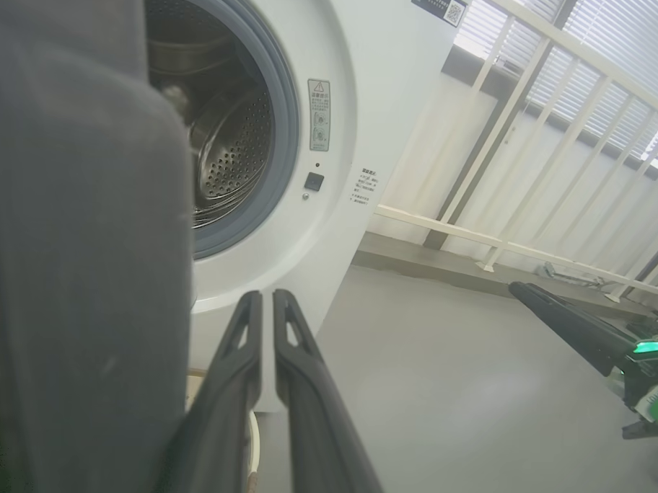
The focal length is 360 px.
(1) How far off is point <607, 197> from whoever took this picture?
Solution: ~5.7 feet.
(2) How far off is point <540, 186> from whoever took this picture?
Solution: ~5.4 feet.
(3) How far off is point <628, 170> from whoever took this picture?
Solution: ~5.6 feet.
